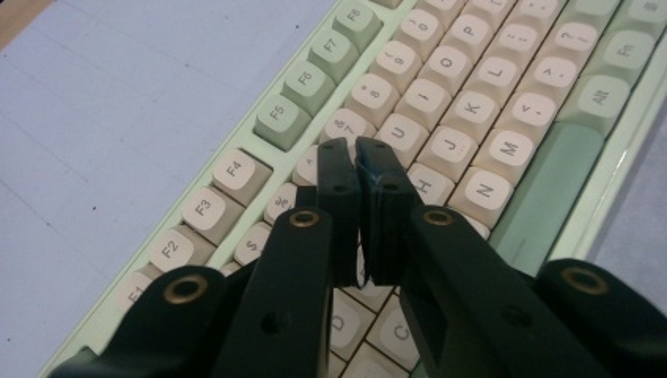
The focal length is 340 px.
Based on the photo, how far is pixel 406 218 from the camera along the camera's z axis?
0.08 meters

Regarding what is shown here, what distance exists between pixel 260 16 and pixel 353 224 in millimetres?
184

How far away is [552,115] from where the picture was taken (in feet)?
0.42

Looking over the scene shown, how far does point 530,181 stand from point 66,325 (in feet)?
0.71

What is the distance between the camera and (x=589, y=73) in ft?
0.44

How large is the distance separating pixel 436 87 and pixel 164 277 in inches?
4.67

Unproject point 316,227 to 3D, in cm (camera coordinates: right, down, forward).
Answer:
(-0.4, 0.8, 7.5)

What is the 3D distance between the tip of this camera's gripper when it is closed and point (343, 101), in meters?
0.05

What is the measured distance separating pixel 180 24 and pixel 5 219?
157mm

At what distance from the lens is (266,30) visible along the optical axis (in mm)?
211

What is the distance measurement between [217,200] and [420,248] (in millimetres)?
85

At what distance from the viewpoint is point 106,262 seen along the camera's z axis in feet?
0.57

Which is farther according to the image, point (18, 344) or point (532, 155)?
point (18, 344)

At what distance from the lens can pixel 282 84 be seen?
14.6 cm

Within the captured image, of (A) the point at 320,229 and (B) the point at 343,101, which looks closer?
(A) the point at 320,229

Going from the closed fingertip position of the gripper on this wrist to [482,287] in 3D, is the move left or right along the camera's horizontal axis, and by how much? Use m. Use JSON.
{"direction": "right", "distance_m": 0.021}

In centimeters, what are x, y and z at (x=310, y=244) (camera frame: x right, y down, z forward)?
(-0.5, 1.1, 6.9)

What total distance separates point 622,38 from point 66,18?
13.45 inches

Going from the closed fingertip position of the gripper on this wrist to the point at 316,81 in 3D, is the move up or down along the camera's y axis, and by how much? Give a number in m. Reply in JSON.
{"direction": "up", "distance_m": 0.040}

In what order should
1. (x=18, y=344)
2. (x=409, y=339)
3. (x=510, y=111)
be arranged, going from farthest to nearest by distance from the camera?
(x=18, y=344) > (x=510, y=111) > (x=409, y=339)

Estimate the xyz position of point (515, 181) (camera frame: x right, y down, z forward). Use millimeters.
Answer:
(66, -3, 123)

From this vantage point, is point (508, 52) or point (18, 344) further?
point (18, 344)

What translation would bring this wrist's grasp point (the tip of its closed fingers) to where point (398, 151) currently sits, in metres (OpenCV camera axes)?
(0.020, -0.010, 0.023)

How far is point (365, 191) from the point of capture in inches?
3.60

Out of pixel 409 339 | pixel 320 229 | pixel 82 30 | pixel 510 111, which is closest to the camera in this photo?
pixel 320 229

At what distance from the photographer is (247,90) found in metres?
0.20

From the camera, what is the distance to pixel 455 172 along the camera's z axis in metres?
0.13
